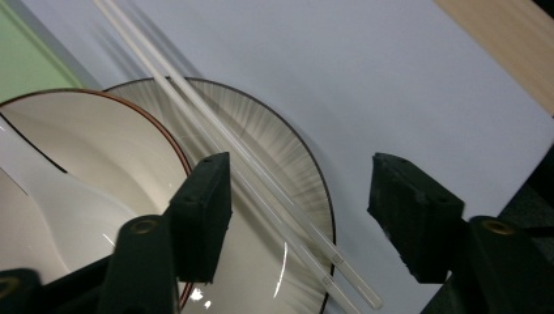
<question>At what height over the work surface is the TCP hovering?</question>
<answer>78 mm</answer>
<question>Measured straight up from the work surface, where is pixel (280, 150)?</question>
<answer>24 mm</answer>
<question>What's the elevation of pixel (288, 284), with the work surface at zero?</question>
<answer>16 mm</answer>
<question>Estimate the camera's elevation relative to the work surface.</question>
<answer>189 mm</answer>
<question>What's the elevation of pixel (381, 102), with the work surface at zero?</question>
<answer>0 mm</answer>
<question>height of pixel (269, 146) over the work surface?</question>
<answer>22 mm</answer>
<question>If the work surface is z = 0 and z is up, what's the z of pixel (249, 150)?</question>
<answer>17 mm</answer>
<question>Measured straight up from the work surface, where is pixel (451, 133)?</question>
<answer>0 mm</answer>
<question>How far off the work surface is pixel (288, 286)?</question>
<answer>16 mm</answer>
